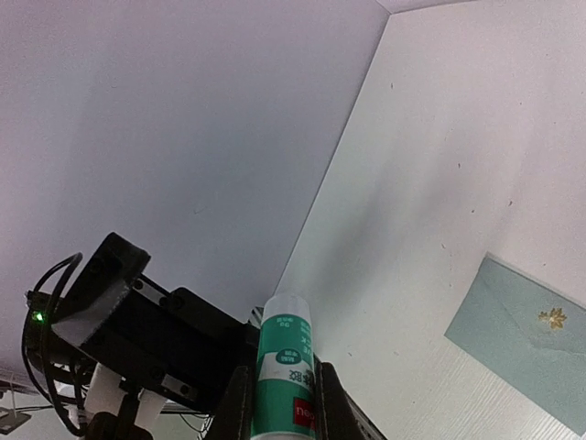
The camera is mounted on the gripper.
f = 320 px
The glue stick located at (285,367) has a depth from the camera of 88 mm.
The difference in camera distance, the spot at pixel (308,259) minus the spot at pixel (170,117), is 138 mm.
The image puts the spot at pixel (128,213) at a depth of 510 mm.
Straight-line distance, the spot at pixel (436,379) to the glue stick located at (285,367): 352 mm.
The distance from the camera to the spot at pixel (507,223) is 315 mm.
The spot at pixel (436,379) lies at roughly 337 mm from the camera.
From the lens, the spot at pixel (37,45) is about 347 mm away.
